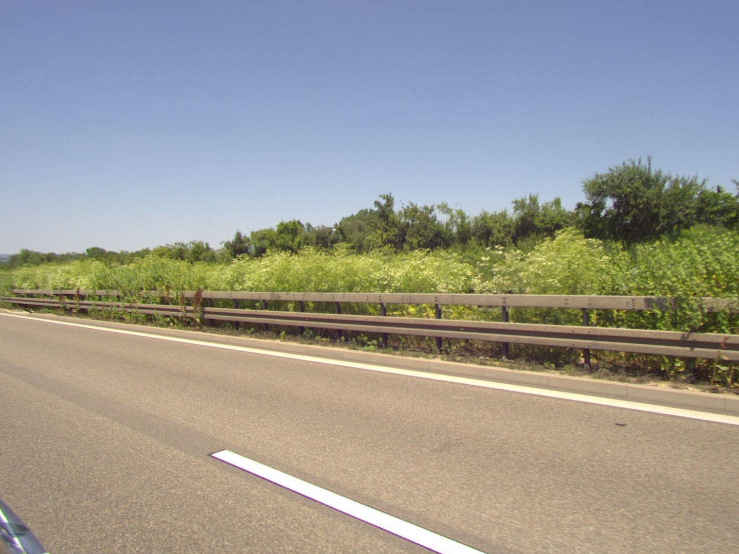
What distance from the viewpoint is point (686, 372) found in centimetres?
615

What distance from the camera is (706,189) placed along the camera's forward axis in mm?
27155

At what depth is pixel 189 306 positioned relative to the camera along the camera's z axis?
1530 centimetres

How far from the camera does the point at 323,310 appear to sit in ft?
35.9

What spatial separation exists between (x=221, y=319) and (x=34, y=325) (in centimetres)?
1101

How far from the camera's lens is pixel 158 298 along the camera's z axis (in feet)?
52.3

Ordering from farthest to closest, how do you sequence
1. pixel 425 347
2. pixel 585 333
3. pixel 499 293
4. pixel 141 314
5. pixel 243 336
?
pixel 141 314, pixel 243 336, pixel 425 347, pixel 499 293, pixel 585 333

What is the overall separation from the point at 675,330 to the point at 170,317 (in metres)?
13.2

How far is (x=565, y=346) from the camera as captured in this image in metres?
6.86

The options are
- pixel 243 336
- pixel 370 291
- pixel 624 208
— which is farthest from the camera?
pixel 624 208

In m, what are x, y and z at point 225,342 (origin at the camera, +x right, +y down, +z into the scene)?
(-3.45, 1.54, 11.84)

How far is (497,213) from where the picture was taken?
37.0 metres

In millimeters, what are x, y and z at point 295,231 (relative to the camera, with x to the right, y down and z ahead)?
(-7970, -4750, 52467)

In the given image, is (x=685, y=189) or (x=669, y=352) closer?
(x=669, y=352)

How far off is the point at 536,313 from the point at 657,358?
2.21 m

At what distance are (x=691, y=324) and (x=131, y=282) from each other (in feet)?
53.1

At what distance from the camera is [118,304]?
60.8 feet

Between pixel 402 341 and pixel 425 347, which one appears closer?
pixel 425 347

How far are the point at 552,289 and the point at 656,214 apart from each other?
24.6 m

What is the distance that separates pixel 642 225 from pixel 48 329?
103ft

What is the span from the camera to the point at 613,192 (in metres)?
29.3

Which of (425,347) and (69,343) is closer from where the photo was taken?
(425,347)

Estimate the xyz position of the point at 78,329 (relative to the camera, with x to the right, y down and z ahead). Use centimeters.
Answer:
(-997, 175, 1699)
